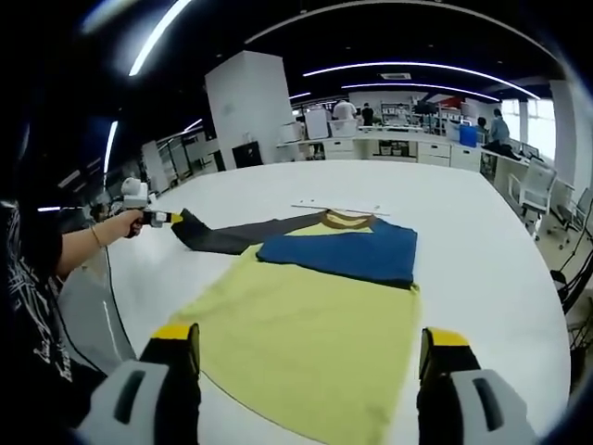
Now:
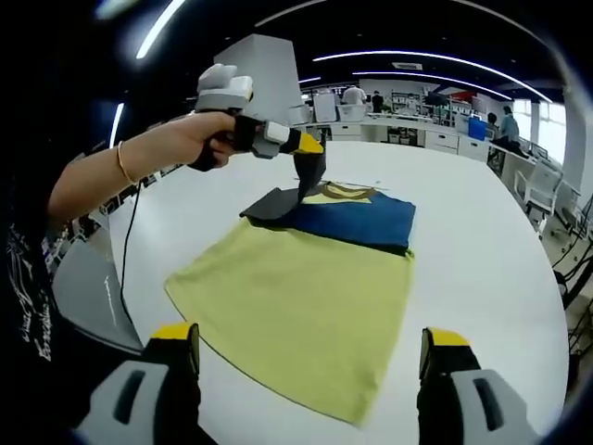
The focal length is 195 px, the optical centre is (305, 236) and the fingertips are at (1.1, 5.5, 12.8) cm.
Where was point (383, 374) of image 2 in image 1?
[393, 408]
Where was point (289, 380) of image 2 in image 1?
[302, 419]
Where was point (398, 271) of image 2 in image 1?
[404, 306]
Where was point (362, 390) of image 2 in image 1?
[374, 425]
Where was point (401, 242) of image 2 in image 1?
[406, 276]
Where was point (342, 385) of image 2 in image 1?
[355, 422]
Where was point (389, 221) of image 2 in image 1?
[392, 252]
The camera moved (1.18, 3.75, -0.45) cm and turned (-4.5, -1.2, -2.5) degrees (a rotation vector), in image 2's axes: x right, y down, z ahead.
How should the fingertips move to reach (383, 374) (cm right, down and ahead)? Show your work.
In image 1: (393, 408)
Lens distortion: too large to triangulate
Estimated depth ≈ 14.6 cm
Right of the camera ≈ 7.6 cm
Down from the camera ≈ 13.5 cm
From the fingertips = (right, down, depth) − fingertips = (7.6, 13.5, 14.6) − (1.1, 5.5, 12.8) = (6.5, 8.0, 1.8) cm
Is that point where the fingertips would close? no
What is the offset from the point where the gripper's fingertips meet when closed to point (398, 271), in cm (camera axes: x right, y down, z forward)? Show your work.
In image 1: (404, 306)
Lens distortion: too large to triangulate
Estimated depth ≈ 24.9 cm
Right of the camera ≈ 13.0 cm
Down from the camera ≈ 4.9 cm
From the fingertips = (right, down, depth) − fingertips = (13.0, 4.9, 24.9) − (1.1, 5.5, 12.8) = (11.9, -0.6, 12.1) cm
Is that point where the fingertips would close? no
